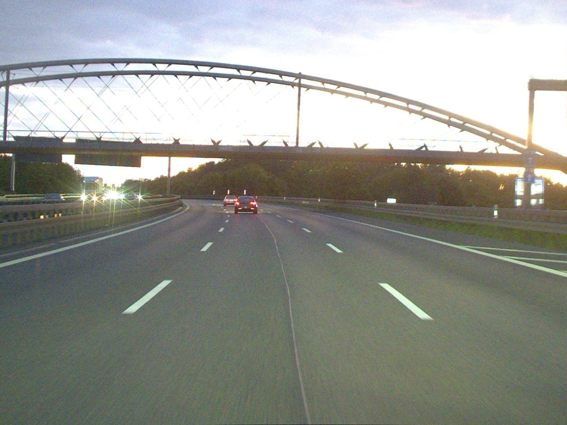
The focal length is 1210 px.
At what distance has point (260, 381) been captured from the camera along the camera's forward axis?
1004cm

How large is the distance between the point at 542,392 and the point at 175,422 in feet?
9.85

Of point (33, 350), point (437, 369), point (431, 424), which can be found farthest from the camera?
point (33, 350)

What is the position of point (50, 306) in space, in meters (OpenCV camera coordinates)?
(-3.15, 1.26, 16.45)

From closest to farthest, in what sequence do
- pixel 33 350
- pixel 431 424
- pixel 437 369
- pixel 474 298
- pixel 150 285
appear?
pixel 431 424
pixel 437 369
pixel 33 350
pixel 474 298
pixel 150 285

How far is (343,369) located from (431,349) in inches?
67.1

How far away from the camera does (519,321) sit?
48.7 ft

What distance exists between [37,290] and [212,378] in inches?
371

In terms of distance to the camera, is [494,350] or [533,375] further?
[494,350]

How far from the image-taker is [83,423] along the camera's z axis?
810cm

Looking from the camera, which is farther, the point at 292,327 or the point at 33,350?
the point at 292,327

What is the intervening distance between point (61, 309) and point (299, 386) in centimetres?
704

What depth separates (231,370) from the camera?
10.6 m

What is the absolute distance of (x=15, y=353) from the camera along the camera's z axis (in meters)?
11.7

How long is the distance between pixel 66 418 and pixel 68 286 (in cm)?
1181

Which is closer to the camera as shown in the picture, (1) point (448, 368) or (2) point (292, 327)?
(1) point (448, 368)

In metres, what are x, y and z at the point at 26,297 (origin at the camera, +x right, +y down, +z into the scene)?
(-3.75, 1.24, 17.78)

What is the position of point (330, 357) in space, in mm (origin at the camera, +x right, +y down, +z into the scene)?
(440, 1351, 11393)

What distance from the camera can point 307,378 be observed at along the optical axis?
10.3 metres

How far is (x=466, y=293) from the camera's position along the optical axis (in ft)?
62.6

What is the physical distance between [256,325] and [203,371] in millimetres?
3675

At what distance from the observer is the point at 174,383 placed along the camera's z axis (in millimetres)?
9915

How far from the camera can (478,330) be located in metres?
13.8
